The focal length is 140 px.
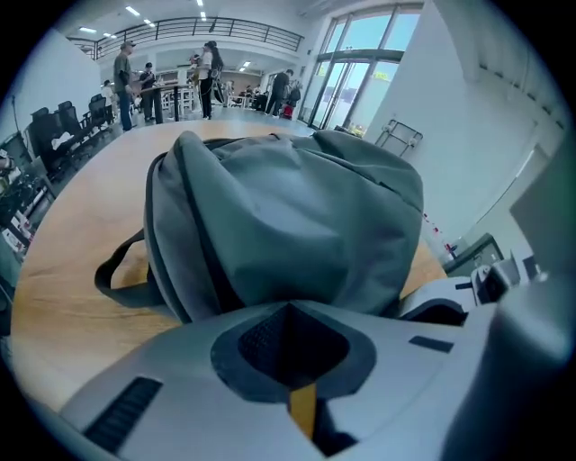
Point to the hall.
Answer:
(136, 76)

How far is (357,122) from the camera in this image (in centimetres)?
249.1

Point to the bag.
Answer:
(288, 208)

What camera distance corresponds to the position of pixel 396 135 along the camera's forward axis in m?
1.591

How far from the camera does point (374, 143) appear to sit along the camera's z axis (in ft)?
6.518

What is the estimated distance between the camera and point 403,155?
158.8 centimetres
